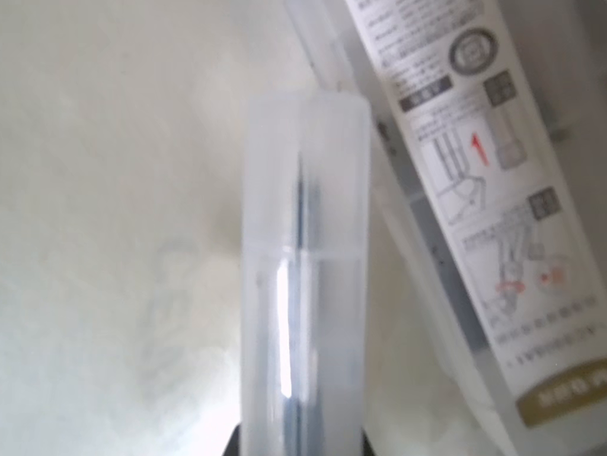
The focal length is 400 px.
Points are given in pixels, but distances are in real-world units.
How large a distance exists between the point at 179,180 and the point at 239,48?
4.1cm

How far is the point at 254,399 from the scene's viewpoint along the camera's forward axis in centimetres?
8.7

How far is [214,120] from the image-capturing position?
120 millimetres

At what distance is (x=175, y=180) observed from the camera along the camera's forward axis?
0.395 ft

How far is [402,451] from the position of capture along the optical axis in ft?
0.416

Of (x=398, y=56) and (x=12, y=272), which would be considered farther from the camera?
(x=12, y=272)

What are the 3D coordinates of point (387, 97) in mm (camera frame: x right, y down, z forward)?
(20, -30, 98)

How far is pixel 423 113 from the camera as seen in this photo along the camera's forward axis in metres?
0.093

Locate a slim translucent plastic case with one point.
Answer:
(302, 273)

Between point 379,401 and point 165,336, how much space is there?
0.227 ft

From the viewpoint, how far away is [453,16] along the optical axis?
3.46 inches

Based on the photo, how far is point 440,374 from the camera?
0.411ft

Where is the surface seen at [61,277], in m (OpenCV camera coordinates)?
(-0.074, 0.014, 0.119)

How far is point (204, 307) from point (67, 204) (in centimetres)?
5.1

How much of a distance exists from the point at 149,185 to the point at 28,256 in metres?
0.042

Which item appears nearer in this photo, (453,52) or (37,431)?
(453,52)

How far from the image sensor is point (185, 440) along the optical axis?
12.5 cm
